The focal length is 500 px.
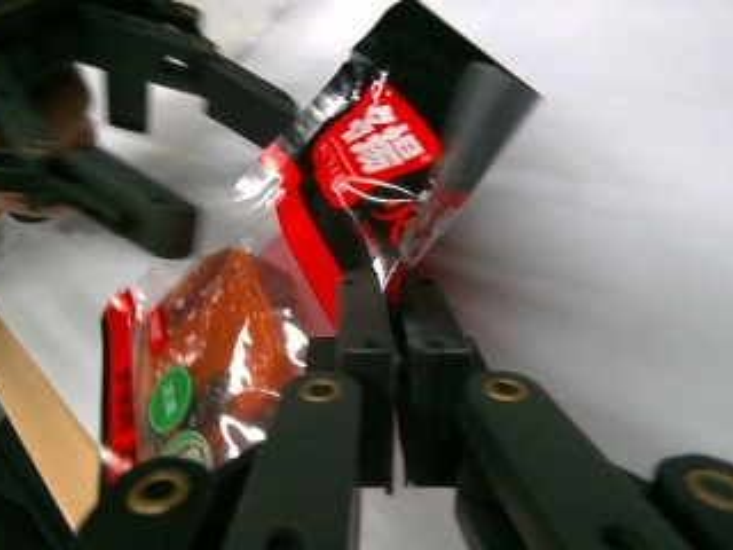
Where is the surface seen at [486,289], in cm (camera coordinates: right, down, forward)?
(3.3, 0.4, 14.1)

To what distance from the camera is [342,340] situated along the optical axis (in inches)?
3.08

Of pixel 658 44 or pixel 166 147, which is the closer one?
pixel 658 44

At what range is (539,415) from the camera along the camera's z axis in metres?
0.06

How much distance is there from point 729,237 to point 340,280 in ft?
0.31

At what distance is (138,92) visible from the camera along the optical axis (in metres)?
0.20

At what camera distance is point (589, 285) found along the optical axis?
12.9 cm

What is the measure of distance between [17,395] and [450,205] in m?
0.20

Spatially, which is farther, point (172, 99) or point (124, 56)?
point (172, 99)

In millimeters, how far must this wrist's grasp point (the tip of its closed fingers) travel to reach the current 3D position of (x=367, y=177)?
29

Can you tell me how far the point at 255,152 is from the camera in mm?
227

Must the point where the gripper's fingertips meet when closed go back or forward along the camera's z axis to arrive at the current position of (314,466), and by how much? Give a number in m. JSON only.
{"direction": "back", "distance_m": 0.059}

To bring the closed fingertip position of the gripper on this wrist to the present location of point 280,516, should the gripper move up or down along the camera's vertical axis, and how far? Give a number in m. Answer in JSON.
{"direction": "down", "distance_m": 0.017}

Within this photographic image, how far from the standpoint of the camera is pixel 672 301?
0.393ft

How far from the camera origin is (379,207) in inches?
4.33

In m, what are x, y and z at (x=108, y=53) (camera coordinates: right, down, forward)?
(-0.100, -0.086, 0.188)

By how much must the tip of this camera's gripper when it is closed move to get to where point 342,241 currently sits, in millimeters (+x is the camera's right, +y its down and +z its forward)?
(-9, -14, 0)

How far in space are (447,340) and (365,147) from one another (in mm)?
57

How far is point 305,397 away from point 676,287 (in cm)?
9.9

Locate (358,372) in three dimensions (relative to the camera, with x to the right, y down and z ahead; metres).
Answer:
(-0.001, 0.015, 0.075)

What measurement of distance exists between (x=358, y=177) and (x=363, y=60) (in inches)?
1.28

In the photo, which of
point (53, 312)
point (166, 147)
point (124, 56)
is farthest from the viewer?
point (166, 147)

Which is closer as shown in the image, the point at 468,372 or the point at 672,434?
the point at 468,372

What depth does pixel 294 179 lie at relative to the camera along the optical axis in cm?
13.3

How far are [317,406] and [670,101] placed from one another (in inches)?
5.71

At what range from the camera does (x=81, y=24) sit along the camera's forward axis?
0.585 feet

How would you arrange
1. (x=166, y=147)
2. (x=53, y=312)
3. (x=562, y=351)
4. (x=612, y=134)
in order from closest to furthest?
1. (x=562, y=351)
2. (x=612, y=134)
3. (x=53, y=312)
4. (x=166, y=147)
